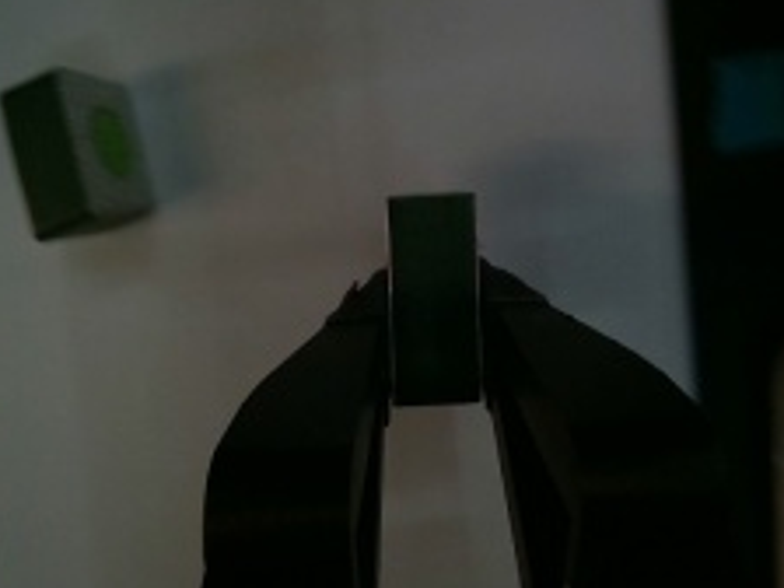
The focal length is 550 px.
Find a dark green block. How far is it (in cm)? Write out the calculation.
Pixel: (75, 134)
Endpoints: (19, 164), (137, 135)
Apparent size = sqrt((137 - 19)^2 + (164 - 135)^2) = 122 px
Actual size ≈ 3.8 cm
Depth = focal length * actual size / apparent size = 550 * 3.8 / 122 = 17.1 cm
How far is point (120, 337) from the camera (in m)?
0.205
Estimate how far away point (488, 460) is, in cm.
19.5
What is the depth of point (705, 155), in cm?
18.3
